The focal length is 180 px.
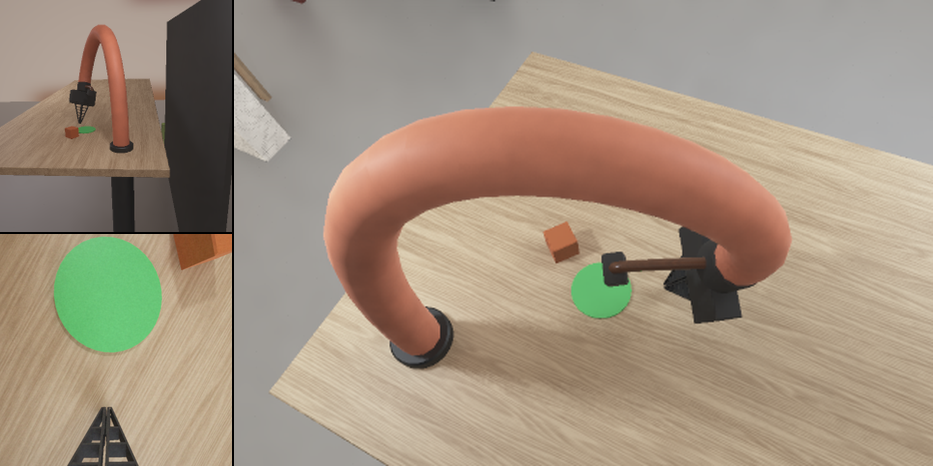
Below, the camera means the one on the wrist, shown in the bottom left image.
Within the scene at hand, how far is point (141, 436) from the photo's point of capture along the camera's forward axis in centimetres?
18.3

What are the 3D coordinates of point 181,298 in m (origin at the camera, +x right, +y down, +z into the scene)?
(0.063, -0.049, 0.173)

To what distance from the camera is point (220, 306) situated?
0.188 metres

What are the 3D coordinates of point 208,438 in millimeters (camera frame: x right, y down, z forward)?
(109, 105, 211)

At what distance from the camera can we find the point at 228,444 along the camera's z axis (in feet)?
0.731

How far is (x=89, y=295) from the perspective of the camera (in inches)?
5.66

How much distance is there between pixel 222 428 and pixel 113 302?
0.650 ft

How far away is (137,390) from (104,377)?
0.036 metres

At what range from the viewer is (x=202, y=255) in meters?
0.140

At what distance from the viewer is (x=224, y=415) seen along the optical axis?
213 millimetres

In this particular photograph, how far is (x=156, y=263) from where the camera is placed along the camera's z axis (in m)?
0.161

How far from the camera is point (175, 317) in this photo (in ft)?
0.572

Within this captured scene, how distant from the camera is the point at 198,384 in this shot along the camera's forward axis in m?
0.195

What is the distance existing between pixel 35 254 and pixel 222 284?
0.177 m

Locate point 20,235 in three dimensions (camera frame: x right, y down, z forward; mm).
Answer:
(-67, -81, 128)

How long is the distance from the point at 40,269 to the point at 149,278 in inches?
3.47
